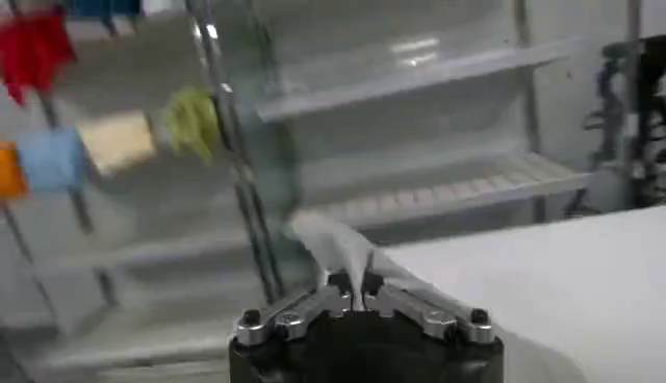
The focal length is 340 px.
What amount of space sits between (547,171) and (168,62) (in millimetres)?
1401

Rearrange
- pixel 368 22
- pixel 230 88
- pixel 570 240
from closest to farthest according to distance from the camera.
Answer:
pixel 570 240 < pixel 230 88 < pixel 368 22

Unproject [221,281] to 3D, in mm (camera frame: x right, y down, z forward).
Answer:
(-498, 377, 1512)

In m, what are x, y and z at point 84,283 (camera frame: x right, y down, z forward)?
(-1.166, 0.410, 1.591)

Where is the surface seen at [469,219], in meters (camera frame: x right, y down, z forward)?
(0.537, 0.091, 1.355)

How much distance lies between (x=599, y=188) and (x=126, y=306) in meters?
2.06

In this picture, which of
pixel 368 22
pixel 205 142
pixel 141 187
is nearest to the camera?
pixel 205 142

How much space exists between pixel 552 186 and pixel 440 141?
0.45 m

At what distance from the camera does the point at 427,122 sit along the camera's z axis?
129.9cm

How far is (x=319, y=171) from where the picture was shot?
1.38 metres

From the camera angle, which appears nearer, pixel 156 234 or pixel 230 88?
pixel 230 88

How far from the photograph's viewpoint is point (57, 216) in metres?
1.53

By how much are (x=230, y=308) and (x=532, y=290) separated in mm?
1221

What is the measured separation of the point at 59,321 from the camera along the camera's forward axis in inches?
65.04

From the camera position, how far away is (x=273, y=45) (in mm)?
1280

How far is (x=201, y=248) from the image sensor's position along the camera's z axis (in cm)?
109.7

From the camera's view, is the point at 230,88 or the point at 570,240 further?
the point at 230,88

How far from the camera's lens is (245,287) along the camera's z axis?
59.23 inches

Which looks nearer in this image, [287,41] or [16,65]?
[16,65]

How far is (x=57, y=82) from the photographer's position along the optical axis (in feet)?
4.53

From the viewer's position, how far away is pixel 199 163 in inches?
55.99

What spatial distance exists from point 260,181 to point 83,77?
3.230 ft

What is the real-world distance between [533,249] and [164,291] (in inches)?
60.48
